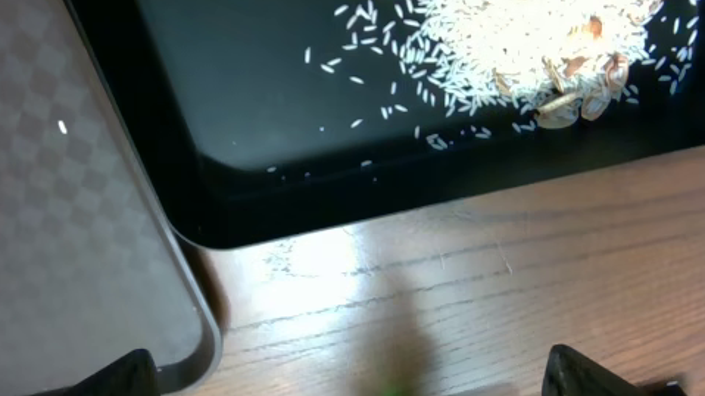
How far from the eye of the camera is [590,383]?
0.083m

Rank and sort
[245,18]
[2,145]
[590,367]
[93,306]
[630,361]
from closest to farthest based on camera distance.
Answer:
1. [590,367]
2. [245,18]
3. [2,145]
4. [93,306]
5. [630,361]

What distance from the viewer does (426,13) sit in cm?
22.2

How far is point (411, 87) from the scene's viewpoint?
0.236 meters

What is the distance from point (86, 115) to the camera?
0.777 feet

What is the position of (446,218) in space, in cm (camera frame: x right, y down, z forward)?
(5.3, 1.2, 27.0)

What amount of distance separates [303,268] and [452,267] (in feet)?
0.290

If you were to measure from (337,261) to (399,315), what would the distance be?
5.6 centimetres

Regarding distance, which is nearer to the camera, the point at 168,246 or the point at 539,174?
the point at 539,174

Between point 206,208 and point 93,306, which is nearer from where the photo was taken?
point 206,208

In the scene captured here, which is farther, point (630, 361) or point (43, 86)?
point (630, 361)

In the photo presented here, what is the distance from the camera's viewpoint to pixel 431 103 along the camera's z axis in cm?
24.0

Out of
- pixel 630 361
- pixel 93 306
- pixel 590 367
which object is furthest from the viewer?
pixel 630 361

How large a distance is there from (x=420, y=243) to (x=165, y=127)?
151 millimetres

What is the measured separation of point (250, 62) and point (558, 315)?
238 mm

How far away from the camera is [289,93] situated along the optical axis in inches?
9.29

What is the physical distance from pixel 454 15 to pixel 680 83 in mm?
120

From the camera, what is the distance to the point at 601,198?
0.881ft

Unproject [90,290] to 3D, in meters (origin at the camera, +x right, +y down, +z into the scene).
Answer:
(-0.158, 0.056, 0.281)

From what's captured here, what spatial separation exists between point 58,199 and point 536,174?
24.8 cm

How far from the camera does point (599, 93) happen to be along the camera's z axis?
0.236 meters

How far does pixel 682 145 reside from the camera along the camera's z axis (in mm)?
215

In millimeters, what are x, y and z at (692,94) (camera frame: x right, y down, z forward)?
(167, -50, 238)
